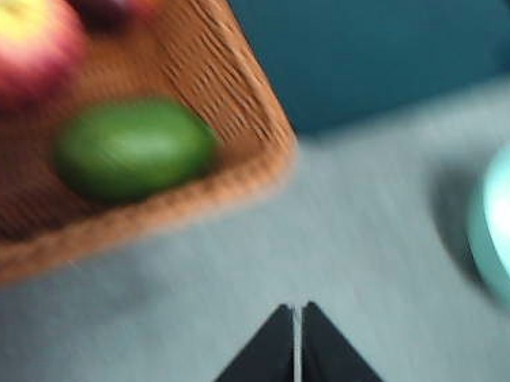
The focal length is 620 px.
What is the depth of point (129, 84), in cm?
39.7
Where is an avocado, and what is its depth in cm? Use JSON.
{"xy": [133, 147], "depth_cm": 31.9}
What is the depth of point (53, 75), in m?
0.330
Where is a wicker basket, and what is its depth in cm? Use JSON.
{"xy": [242, 64], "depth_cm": 36.1}
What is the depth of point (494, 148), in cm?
47.2
